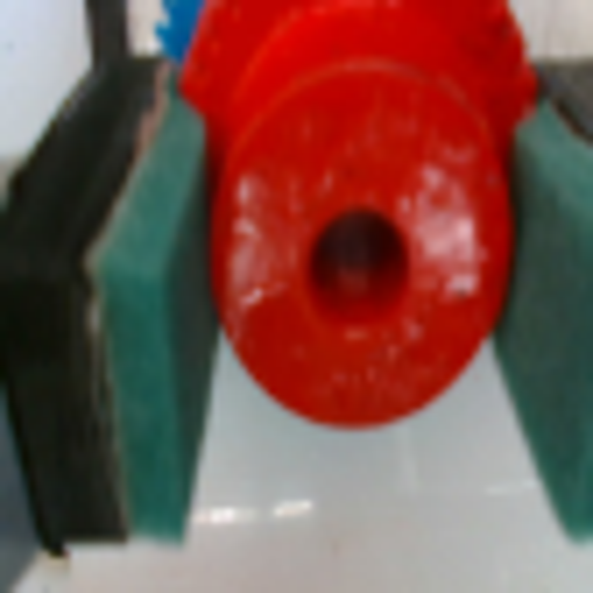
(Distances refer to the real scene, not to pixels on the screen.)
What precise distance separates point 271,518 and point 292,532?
2.5cm

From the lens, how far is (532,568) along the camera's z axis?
45.2 cm

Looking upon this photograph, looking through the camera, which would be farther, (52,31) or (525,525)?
(525,525)

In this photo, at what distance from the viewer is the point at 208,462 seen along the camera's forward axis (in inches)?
15.79

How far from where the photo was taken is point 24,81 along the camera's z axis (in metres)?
0.322

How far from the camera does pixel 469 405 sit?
394mm

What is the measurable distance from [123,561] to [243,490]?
145mm

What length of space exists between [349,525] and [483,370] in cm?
17.5

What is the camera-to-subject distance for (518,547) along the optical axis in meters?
0.444

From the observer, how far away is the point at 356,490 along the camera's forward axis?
0.415m

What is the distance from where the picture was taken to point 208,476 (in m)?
0.406

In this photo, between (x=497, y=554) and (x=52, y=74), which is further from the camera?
(x=497, y=554)

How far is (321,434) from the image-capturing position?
0.396 meters

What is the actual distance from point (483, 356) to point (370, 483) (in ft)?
0.452

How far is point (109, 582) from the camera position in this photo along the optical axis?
449 millimetres

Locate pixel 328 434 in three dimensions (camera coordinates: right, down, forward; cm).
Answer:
(2.2, 10.4, 39.6)

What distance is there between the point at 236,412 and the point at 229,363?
0.041m

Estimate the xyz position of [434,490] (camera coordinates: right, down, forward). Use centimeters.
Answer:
(11.3, 16.1, 41.8)

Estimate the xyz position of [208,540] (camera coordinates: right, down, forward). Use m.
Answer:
(-0.079, 0.210, 0.429)

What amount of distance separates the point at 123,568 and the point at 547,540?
0.396m
